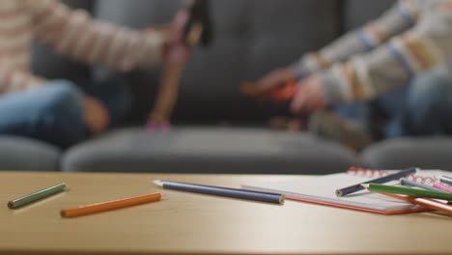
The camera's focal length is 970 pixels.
Query: Camera-to-dark blue pencil near 223,191 range? No need to be exact.
Result: 1.2 meters
Query: How long would a straight line from the sofa cushion near 207,154 to the orange toy near 272,93 be? No need to be exact.
Result: 0.6 meters
Query: What is the true length of the sofa cushion near 207,154, not its size in pixels? No need to be exact.
Result: 0.6 meters
Query: how far is the green pencil near 36,196 from the dark blue pencil near 223,191 in real life
No need to be exact.
Result: 0.2 meters
Query: What's the depth to the orange toy? No need to be exact.
Result: 2.4 meters
